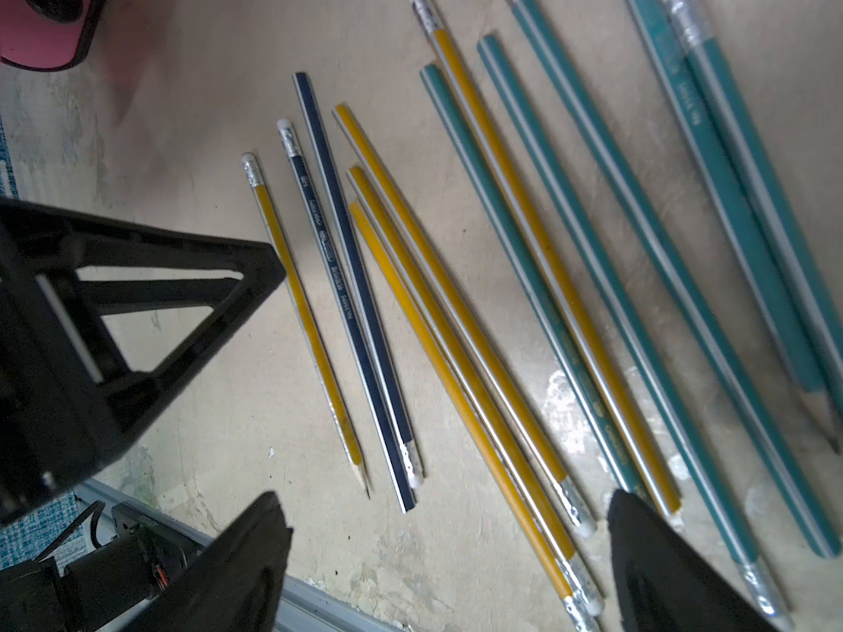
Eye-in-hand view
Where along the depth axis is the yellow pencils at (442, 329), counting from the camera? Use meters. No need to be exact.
About 0.16 meters.
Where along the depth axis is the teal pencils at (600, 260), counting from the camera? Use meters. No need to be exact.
About 0.13 meters.
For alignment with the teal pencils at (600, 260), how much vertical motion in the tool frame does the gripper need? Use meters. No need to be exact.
Up: 0.04 meters.
